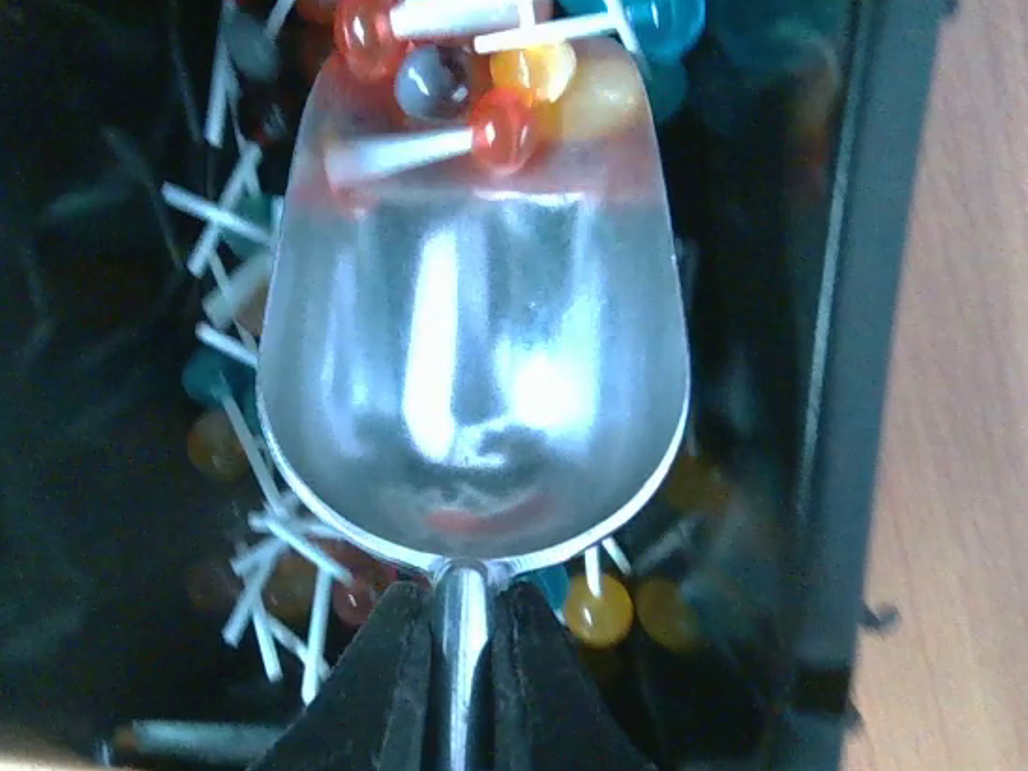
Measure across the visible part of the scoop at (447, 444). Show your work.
Physical size ≈ 5.5 cm
Opposite edges: (260, 412), (659, 481)
Size in the image = √((659 − 260)² + (481 − 412)²) = 405 px
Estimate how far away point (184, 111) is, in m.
0.146
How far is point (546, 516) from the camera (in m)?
0.100
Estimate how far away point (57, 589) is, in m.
0.112
